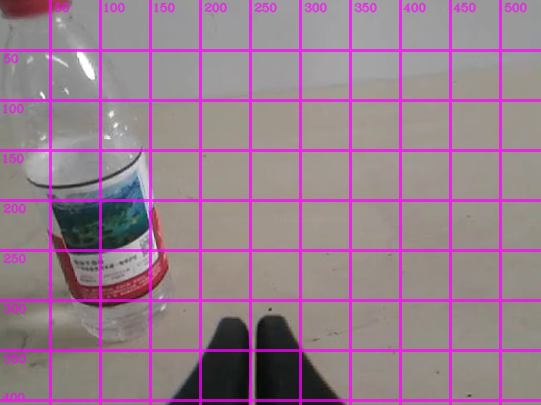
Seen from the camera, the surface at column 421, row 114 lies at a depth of 0.603 m.
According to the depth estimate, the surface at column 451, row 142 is 0.547 m from the camera.
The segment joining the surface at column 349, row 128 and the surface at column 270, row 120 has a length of 0.090 m.
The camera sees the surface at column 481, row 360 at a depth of 0.330 m.
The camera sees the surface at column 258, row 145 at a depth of 0.572 m.
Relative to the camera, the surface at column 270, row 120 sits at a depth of 0.620 m.
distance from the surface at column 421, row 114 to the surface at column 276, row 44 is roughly 0.180 m
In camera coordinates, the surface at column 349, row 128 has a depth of 0.587 m.
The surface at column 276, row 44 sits 0.639 m from the camera.
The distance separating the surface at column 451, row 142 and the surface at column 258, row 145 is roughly 0.189 m.
